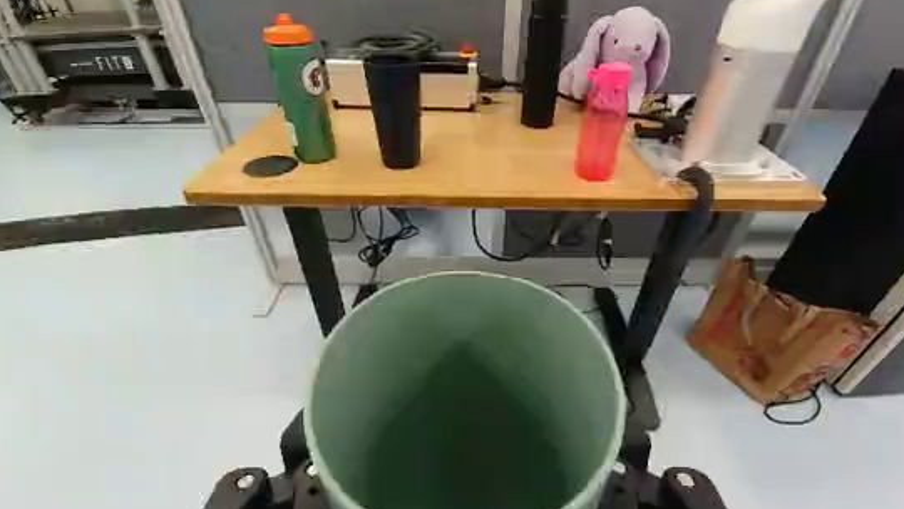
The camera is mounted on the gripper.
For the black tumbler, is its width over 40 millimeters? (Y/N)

Y.

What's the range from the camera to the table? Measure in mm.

686

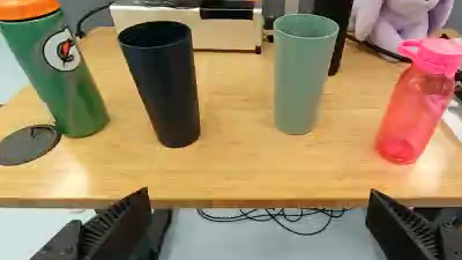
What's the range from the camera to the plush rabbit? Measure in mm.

570

